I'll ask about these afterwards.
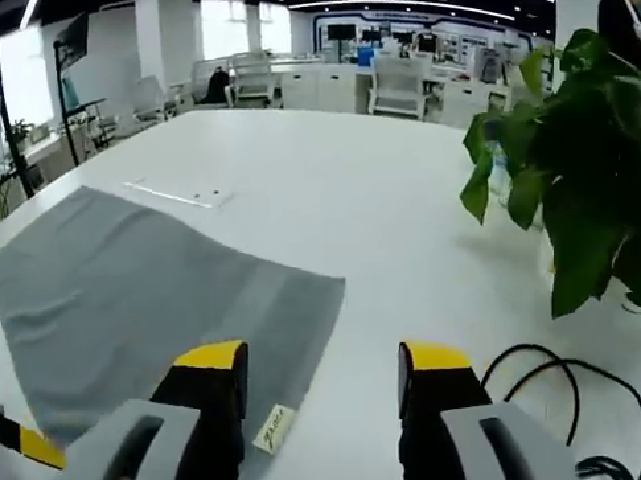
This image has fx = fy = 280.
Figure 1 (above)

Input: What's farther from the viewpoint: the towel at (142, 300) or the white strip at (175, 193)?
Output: the white strip
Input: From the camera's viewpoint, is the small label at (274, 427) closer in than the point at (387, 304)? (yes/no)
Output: yes
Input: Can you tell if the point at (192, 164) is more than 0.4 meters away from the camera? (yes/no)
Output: yes
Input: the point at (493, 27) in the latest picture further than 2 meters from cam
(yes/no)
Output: yes
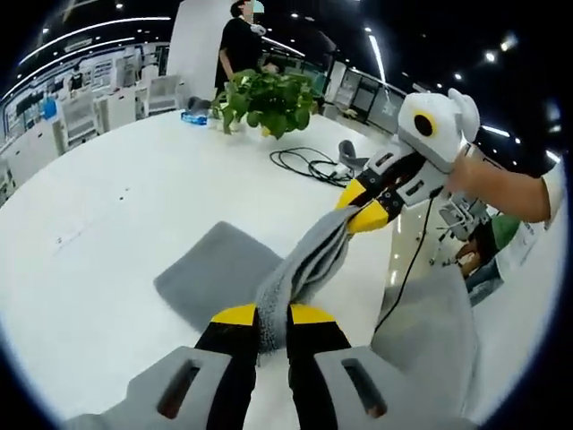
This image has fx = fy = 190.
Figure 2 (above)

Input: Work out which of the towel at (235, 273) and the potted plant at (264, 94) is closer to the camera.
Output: the towel
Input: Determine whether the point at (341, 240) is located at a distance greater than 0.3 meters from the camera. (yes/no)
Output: no
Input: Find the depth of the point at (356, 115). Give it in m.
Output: around 5.293 meters
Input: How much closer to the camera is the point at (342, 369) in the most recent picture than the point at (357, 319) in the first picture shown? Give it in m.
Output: 0.204 meters
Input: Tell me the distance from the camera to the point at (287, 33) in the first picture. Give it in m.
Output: around 5.811 meters
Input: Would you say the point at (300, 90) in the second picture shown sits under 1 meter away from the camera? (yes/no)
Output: yes
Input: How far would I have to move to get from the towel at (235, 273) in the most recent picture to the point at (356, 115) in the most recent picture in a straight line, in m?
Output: around 6.644 meters
